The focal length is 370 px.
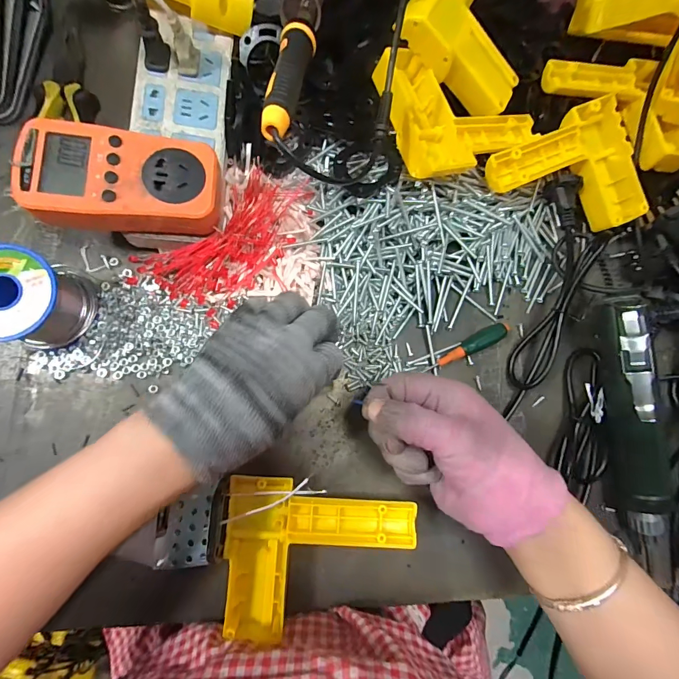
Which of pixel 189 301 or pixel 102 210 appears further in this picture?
pixel 189 301

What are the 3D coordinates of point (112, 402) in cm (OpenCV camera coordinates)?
(-18.7, 5.1, 30.5)

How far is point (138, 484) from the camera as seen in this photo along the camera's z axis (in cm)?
21.1

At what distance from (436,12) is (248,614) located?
499 millimetres

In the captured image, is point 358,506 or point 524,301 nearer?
point 358,506

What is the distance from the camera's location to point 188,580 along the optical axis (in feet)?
0.98

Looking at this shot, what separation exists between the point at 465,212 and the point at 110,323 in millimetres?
326

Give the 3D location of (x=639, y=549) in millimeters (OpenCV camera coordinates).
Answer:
(275, 193, 341)

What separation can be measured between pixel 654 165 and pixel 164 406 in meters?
0.49

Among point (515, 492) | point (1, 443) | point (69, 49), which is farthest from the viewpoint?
point (69, 49)

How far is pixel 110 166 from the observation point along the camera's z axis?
0.26m

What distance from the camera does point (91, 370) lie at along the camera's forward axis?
30.6 centimetres

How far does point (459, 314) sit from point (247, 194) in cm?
22.0

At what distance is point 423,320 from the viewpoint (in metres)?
0.35

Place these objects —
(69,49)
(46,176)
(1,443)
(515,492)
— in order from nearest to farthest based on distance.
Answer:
(515,492) < (46,176) < (1,443) < (69,49)

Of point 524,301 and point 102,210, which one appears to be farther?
point 524,301

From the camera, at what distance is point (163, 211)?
26.2 centimetres

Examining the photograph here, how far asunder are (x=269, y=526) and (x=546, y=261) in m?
0.36

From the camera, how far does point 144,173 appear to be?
263mm

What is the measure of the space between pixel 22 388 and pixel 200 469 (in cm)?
19.6

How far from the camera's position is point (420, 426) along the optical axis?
0.24 metres

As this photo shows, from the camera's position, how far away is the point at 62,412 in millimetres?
299

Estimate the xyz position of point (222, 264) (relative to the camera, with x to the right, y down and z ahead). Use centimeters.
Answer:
(-9.6, -6.1, 30.4)
